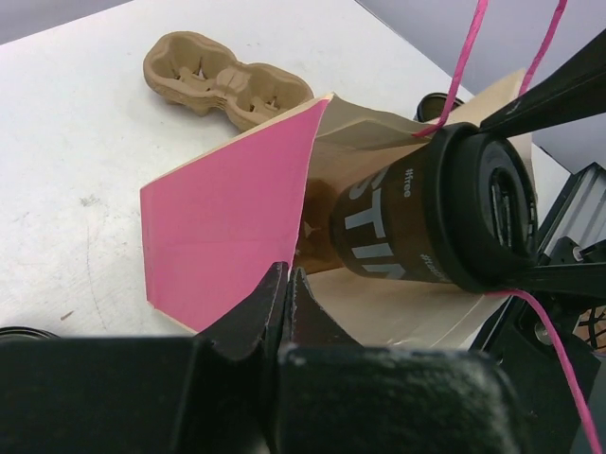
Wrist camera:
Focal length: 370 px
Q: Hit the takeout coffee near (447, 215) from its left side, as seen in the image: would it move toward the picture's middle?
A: no
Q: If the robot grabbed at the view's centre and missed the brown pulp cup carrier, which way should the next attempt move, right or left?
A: left
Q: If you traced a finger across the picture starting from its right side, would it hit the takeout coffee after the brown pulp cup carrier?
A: no
